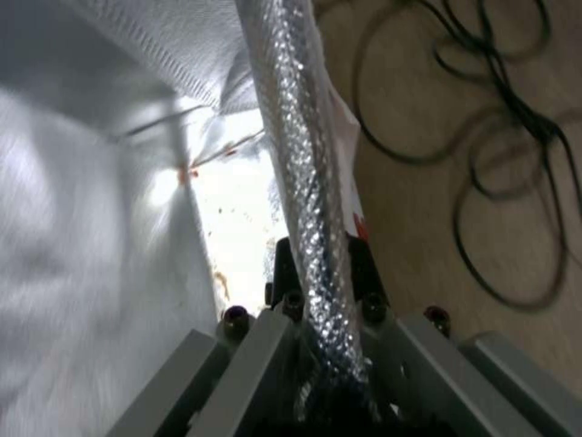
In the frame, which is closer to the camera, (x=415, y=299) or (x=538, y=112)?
(x=415, y=299)

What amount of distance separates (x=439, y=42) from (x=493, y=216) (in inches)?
10.42

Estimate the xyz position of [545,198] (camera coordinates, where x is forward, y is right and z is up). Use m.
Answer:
(0.473, 0.408, 0.024)

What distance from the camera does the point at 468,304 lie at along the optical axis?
16.00 inches

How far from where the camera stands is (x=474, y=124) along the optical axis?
502 mm

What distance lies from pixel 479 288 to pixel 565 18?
511mm

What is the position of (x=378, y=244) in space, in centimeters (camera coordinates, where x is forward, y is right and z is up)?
(42.0, 12.1, -2.8)

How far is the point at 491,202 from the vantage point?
460 mm

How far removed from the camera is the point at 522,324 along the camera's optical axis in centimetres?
40.6

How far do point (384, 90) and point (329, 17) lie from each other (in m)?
0.147

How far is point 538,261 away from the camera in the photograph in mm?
436

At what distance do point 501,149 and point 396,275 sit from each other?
0.267m

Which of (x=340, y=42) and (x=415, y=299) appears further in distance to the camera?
(x=340, y=42)

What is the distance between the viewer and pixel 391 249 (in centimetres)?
41.8

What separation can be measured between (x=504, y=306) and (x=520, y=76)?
346 mm

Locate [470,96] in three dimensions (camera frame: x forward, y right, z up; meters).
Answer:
(0.519, 0.314, 0.163)

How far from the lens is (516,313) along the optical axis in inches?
16.13

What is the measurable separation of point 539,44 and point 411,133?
1.091 ft

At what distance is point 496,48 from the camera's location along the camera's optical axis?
555 mm

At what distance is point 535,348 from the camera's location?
1.304ft
